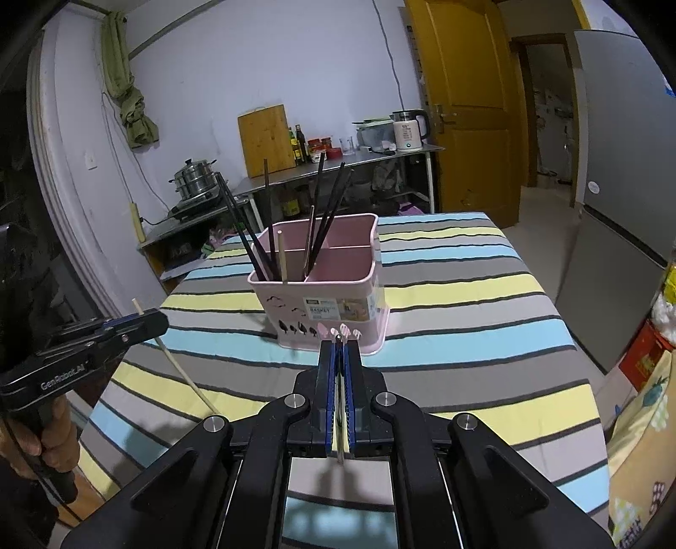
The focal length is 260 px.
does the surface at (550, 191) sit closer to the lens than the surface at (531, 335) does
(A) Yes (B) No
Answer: B
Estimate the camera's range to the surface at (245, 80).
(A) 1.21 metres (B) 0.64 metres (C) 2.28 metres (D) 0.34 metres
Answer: A
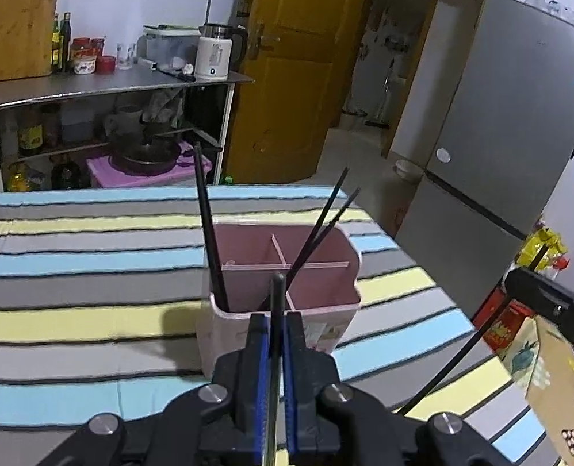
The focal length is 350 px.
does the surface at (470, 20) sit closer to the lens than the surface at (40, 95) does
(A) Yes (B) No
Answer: B
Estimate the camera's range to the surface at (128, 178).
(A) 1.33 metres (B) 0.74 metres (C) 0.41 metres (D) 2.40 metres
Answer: A
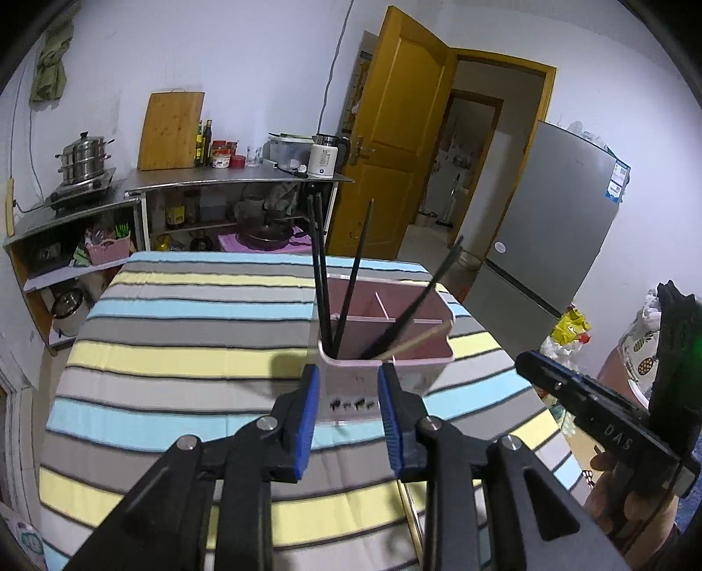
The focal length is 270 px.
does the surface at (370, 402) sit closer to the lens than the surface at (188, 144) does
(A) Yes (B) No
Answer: A
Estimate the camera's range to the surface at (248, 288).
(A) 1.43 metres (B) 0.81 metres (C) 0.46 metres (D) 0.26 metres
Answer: C
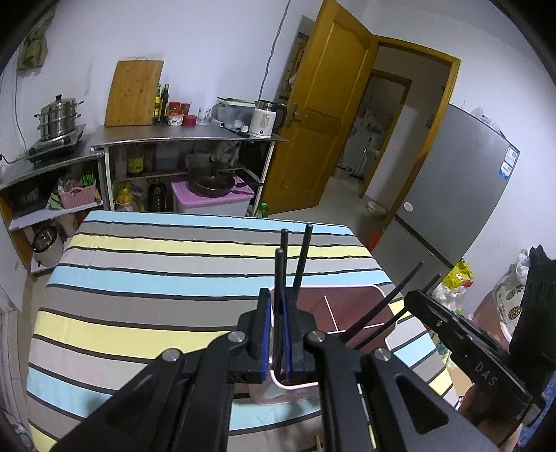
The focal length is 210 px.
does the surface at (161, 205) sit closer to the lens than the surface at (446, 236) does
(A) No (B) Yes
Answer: A
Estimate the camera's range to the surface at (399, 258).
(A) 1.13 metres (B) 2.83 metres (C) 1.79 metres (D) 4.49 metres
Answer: A
